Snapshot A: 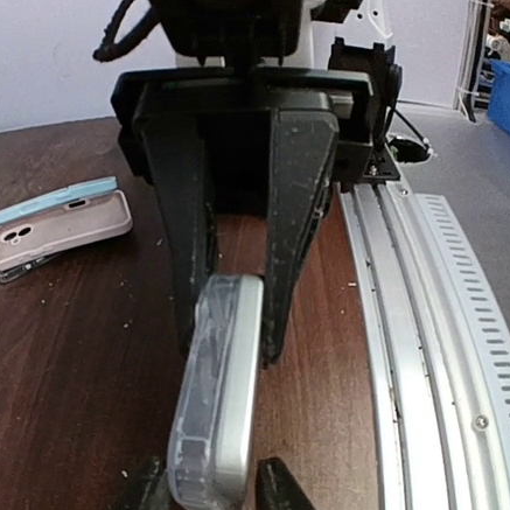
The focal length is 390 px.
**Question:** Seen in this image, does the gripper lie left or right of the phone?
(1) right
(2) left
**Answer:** 1

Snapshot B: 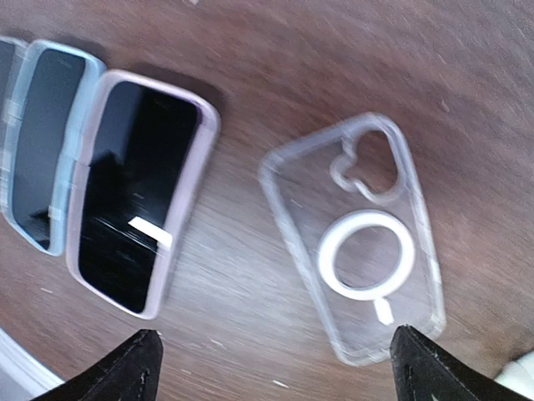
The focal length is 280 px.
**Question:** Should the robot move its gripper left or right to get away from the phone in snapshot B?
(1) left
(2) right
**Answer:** 2

